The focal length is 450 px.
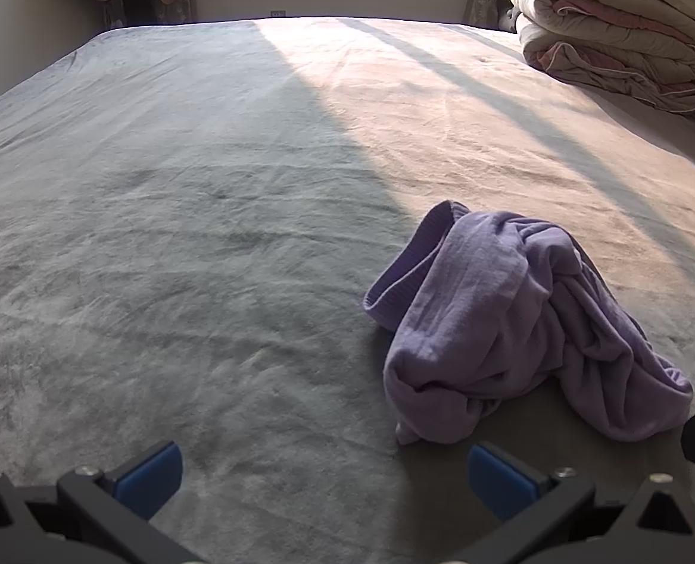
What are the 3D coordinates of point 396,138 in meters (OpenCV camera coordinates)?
(0.059, -0.173, 0.515)

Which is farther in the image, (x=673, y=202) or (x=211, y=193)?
(x=673, y=202)

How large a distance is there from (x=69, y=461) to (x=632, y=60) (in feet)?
3.919

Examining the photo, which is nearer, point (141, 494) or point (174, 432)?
point (141, 494)

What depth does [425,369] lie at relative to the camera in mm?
211

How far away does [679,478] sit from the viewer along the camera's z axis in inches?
7.82

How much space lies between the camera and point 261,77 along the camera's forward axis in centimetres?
73.1

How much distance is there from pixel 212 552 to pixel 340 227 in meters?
0.269

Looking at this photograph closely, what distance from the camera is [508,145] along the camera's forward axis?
522mm

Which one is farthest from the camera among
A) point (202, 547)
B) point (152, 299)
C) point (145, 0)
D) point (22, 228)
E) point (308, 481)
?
point (145, 0)

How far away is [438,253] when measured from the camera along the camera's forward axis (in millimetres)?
252

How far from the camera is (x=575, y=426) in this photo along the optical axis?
0.759 feet

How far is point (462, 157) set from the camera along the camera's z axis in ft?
1.590

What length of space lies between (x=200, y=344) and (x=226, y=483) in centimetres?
10.1

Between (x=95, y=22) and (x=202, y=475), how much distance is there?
2.769 meters

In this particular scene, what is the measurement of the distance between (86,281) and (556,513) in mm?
361

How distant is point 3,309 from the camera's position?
0.969 feet

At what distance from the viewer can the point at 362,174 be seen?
44.5 centimetres

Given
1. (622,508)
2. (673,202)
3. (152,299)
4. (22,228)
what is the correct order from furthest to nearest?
(673,202) > (22,228) > (152,299) > (622,508)

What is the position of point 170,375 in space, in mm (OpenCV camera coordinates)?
(-110, 56, 256)

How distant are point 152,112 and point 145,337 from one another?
1.599 ft

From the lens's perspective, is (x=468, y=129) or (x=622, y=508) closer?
(x=622, y=508)

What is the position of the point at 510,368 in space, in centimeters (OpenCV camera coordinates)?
(8.8, 4.5, 22.6)
